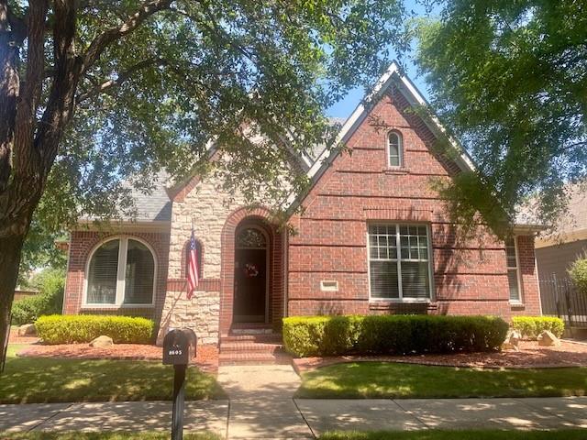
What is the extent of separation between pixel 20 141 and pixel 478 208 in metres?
8.07

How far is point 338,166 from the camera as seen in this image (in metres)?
13.0

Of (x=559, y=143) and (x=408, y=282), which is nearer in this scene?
(x=559, y=143)

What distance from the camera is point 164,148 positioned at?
9.27 meters

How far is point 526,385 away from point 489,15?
6.44 meters

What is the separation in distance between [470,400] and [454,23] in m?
6.18

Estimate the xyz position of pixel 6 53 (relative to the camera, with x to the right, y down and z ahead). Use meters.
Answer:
(-3.33, -1.94, 5.21)

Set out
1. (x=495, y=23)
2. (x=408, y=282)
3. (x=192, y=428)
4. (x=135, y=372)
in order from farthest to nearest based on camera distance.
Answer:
(x=408, y=282), (x=135, y=372), (x=495, y=23), (x=192, y=428)

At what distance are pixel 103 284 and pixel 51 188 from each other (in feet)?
22.4

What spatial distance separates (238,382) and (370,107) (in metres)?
5.94

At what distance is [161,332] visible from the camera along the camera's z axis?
12820 millimetres

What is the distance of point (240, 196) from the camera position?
13297 millimetres

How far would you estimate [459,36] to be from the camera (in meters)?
7.26

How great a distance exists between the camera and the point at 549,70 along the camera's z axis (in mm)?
6359

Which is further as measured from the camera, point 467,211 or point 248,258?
point 248,258

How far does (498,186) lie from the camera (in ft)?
27.8

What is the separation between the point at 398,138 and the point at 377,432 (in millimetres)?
9786

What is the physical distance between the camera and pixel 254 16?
780cm

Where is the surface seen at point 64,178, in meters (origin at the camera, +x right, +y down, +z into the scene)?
(-4.51, -0.82, 8.82)

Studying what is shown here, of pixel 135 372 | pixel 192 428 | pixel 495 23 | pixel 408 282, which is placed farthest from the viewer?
pixel 408 282

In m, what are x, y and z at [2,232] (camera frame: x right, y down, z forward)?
(-2.95, 0.13, 4.54)

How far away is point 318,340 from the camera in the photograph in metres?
10.9

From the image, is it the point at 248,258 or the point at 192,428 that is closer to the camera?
the point at 192,428
